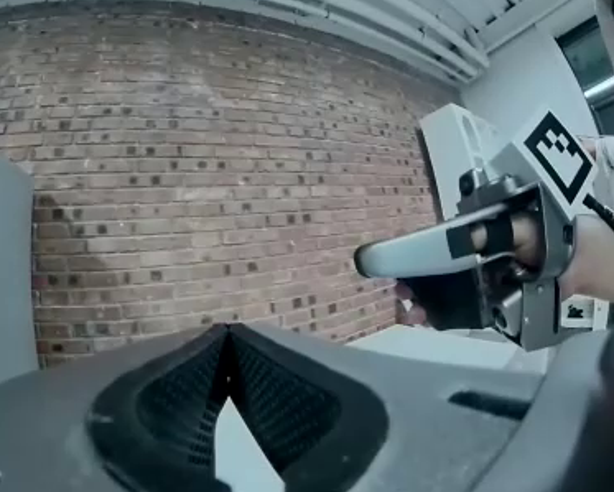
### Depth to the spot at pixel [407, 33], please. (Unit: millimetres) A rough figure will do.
I'd estimate 1414 mm.

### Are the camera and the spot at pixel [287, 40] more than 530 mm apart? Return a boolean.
True

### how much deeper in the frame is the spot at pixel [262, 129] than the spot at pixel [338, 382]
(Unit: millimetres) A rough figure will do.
Depth difference is 928 mm.

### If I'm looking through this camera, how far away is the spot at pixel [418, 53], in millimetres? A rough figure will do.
About 1654 mm from the camera.

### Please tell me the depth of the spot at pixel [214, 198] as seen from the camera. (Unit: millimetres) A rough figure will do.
871 mm from the camera.

